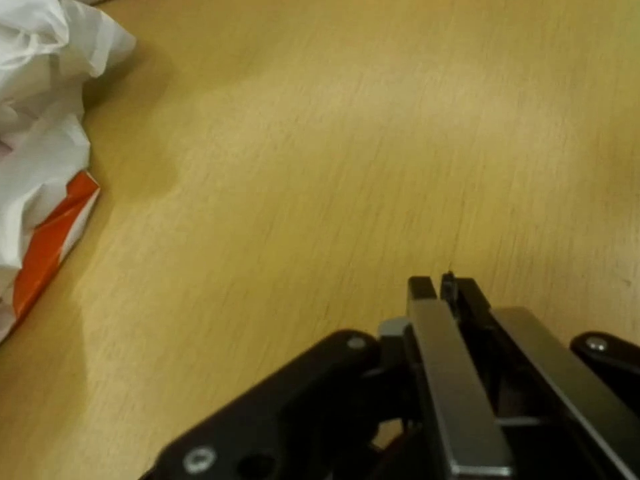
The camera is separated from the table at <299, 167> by 35cm.
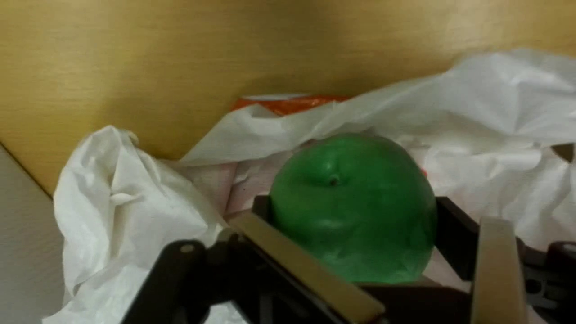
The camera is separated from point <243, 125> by 23cm.
